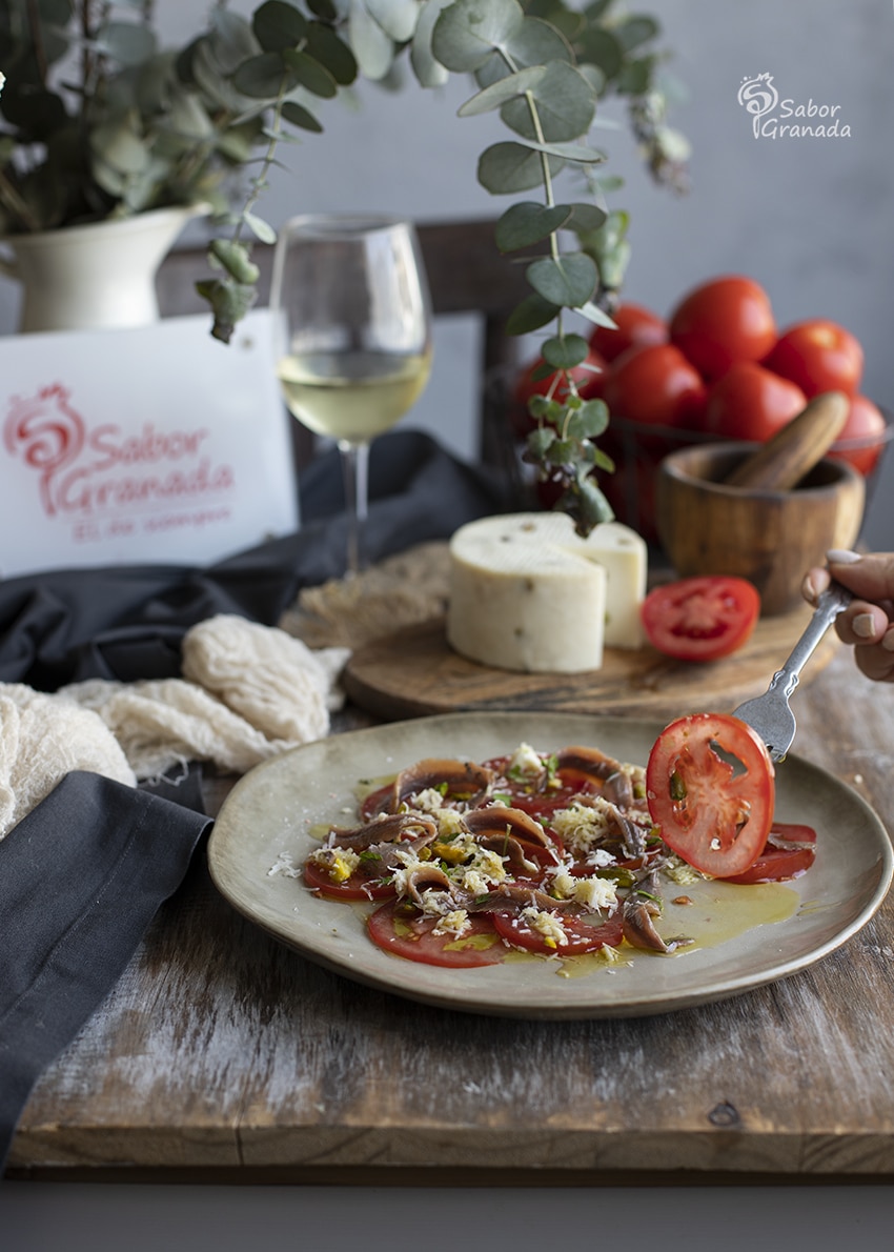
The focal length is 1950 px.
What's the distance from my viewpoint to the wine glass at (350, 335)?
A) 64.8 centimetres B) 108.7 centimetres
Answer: B
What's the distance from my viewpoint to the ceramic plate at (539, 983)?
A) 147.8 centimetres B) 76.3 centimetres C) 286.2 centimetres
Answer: B
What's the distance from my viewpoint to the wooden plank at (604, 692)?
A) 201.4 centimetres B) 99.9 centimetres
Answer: B
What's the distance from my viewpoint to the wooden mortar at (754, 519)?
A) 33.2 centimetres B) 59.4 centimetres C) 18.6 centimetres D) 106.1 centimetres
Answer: D
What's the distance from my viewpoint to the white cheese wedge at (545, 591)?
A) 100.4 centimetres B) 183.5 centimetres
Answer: A
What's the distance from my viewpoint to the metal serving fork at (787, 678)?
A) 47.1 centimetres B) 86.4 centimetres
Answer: B
